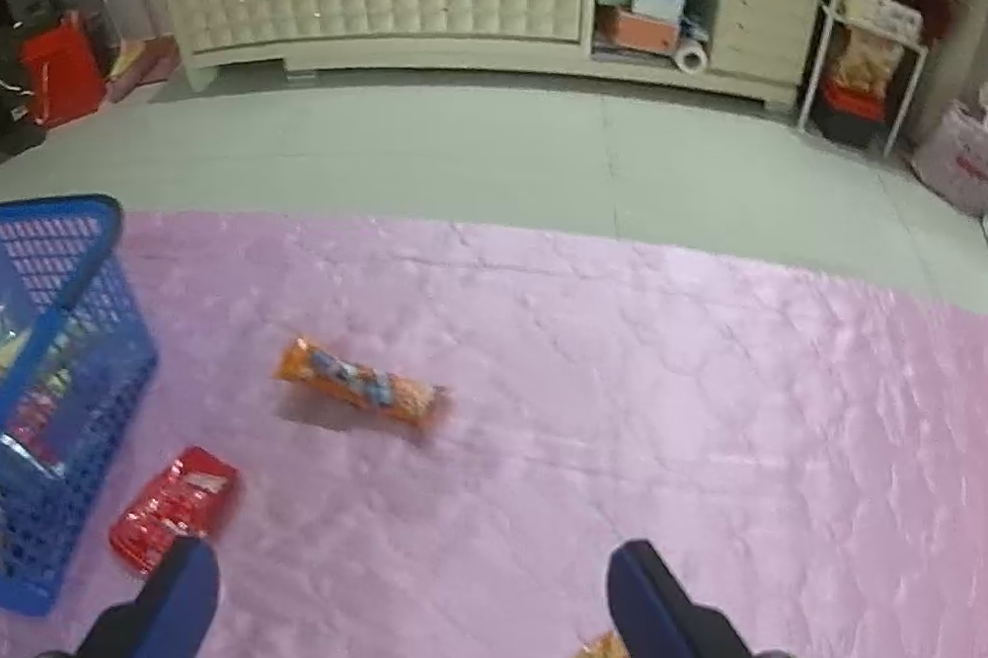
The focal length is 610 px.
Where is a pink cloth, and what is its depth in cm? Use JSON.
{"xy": [606, 425], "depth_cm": 33.8}
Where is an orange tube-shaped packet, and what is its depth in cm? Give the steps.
Position in the image: (360, 388)
Endpoints: (282, 355), (438, 413)
Span in the image = sqrt((438 - 282)^2 + (413 - 355)^2) = 166 px
Real span ≈ 10.0 cm
Distance from the camera = focal length * real span / span in the image = 610 * 10.0 / 166 = 36.7 cm
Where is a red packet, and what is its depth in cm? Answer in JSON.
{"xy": [173, 506], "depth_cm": 31.8}
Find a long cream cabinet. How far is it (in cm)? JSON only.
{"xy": [489, 1], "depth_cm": 123.1}
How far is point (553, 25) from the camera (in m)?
1.253
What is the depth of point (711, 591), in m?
0.275
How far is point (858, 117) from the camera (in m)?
1.113
